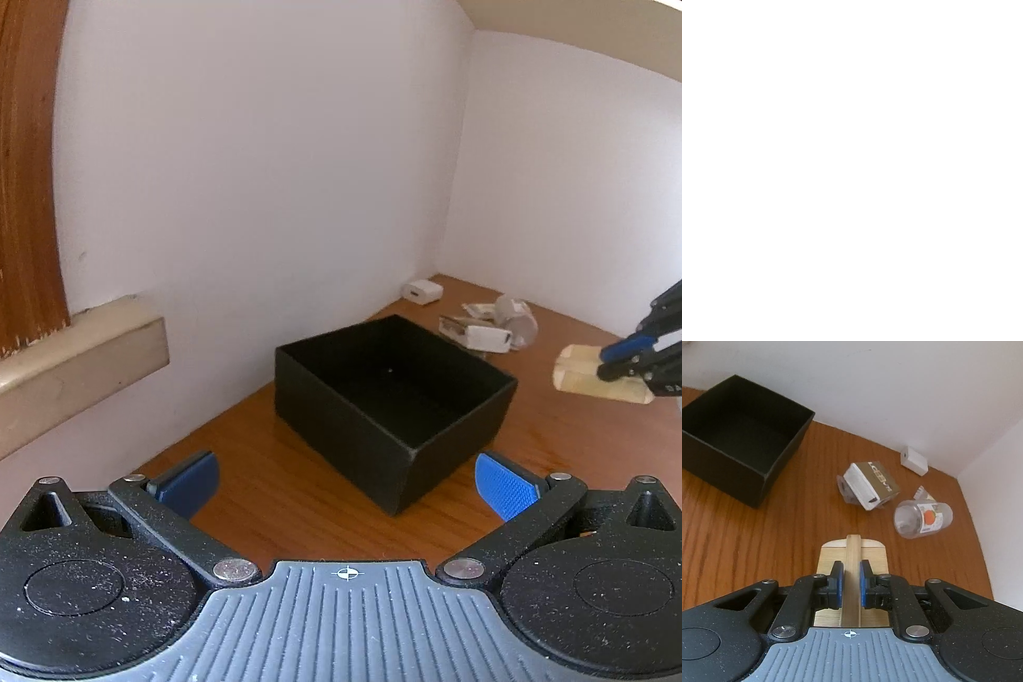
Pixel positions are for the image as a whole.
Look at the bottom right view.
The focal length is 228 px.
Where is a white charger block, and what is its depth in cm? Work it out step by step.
Pixel: (915, 460)
Endpoints: (900, 452), (928, 470)
Size in pixels = √((928 − 900)² + (470 − 452)²) = 33 px
True size ≈ 6.0 cm
Distance from the camera = focal length × true size ÷ size in pixels = 228 × 6.0 ÷ 33 = 41.5 cm
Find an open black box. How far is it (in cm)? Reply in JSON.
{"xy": [740, 436], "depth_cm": 25.5}
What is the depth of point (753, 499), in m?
0.208
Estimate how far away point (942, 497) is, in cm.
41.1
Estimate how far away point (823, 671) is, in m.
0.039
